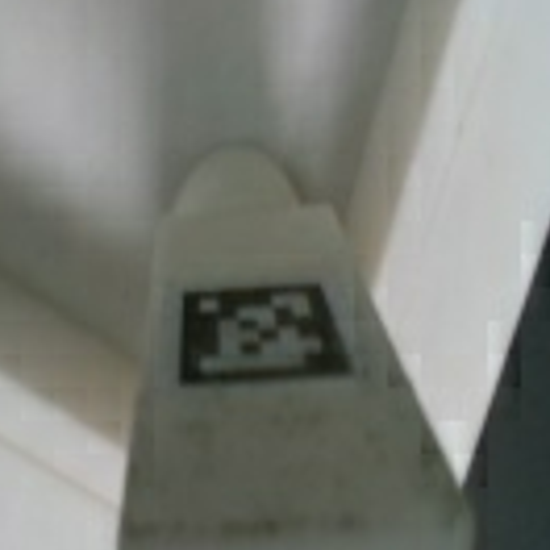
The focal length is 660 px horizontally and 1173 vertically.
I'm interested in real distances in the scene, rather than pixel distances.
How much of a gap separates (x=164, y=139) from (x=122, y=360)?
28mm

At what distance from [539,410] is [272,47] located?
8.2 cm

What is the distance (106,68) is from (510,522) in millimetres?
114

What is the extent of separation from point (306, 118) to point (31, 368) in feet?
0.206

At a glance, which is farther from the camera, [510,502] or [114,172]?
[510,502]

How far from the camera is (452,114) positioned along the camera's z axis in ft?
0.391

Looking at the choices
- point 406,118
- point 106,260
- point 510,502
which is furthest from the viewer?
point 510,502

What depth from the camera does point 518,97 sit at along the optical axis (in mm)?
120

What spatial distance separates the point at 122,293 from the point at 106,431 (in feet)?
0.074

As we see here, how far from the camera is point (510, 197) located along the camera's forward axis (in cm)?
12.3

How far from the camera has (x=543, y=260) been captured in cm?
15.6

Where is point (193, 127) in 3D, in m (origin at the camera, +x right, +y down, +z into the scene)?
(-0.017, -0.017, 0.137)

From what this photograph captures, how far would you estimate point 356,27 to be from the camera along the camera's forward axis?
5.45 inches

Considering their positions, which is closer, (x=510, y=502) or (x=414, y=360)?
(x=414, y=360)

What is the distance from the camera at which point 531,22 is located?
0.118 meters

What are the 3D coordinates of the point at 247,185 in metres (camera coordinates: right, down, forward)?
(-0.005, -0.010, 0.132)

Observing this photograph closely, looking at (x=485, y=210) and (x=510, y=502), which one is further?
(x=510, y=502)

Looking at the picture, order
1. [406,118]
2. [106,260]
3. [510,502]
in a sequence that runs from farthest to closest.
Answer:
[510,502] > [106,260] > [406,118]

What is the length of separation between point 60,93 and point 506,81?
8.5 cm

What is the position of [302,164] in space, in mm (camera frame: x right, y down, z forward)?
(6, -13, 142)

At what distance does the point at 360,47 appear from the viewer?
139 millimetres

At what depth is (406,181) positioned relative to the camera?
120mm

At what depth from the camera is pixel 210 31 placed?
13.5 centimetres
